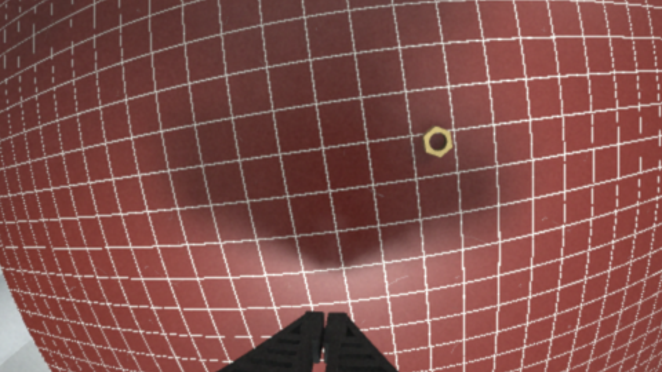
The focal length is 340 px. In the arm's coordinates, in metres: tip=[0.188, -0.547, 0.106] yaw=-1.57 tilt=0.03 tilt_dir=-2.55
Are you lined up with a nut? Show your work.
Nut: pixel (443, 148)
Spot straight below the gripper: (332, 278)
Error right in the picture ≈ 0.040 m
Error up in the picture ≈ 0.054 m
Picture right, in the arm's axes = (cos(yaw), sin(yaw)) = (cos(-1.57), sin(-1.57)) = (0.001, -1.000)
Picture up, in the arm's axes = (-sin(yaw), cos(yaw)) = (1.000, 0.001)
Move = error right · picture right + error up · picture up = 0.040 · (0.001, -1.000) + 0.054 · (1.000, 0.001) = (0.054, -0.040) m
New position = tip + move = (0.188, -0.547) + (0.054, -0.040) = (0.242, -0.587) m
Distance to move = √(0.054² + (-0.040)²) = 0.067 m
Lined up (within 0.02 m)? 0.067 ≥ 0.02, so no
